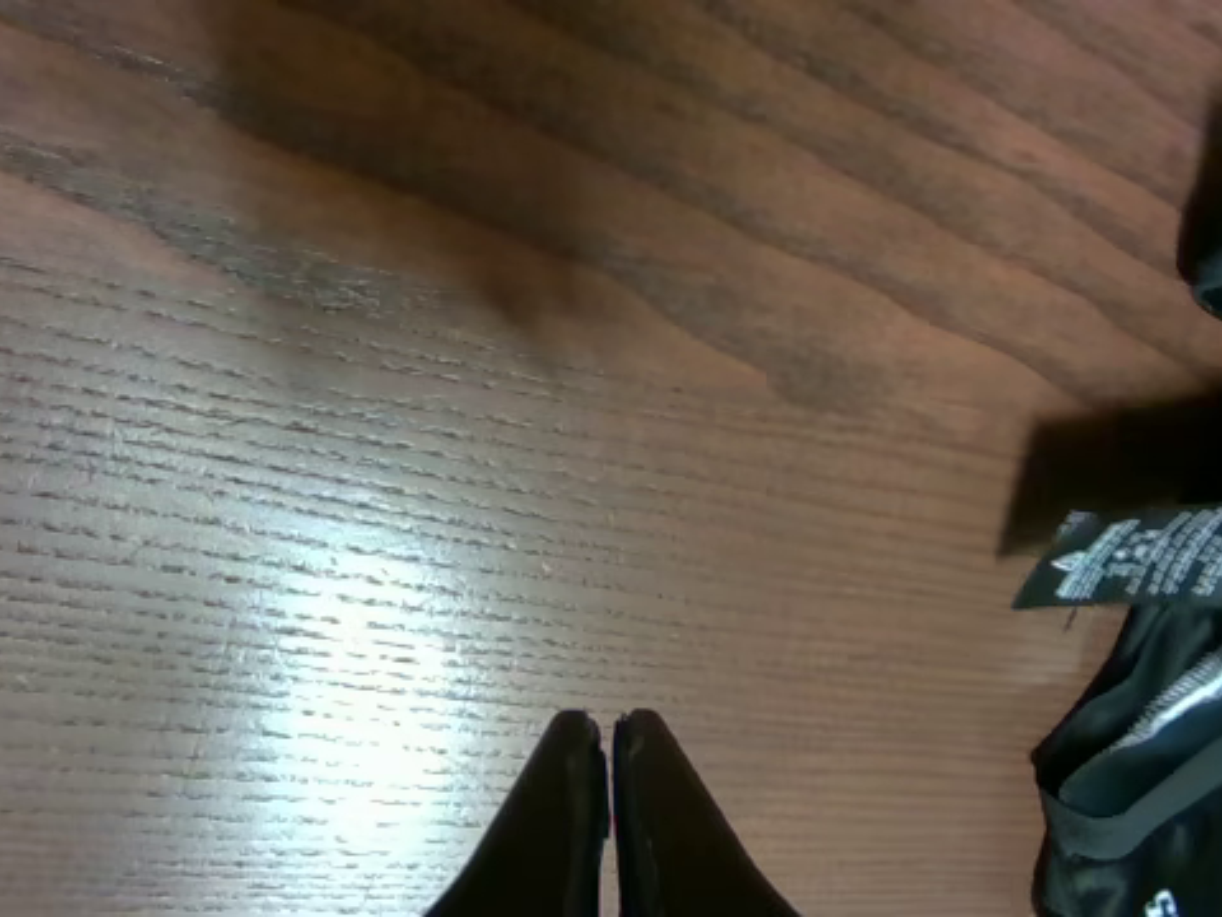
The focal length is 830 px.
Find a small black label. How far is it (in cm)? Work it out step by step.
Pixel: (1210, 556)
Edge pixels: (1183, 508), (1189, 602)
Size in pixels = sqrt((1189 - 1183)^2 + (602 - 508)^2) = 94 px
Physical size: about 1.9 cm
Depth = focal length * physical size / size in pixels = 830 * 1.9 / 94 = 16.8 cm
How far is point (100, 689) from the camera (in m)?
0.132
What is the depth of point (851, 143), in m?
0.129
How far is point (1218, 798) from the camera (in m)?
0.232
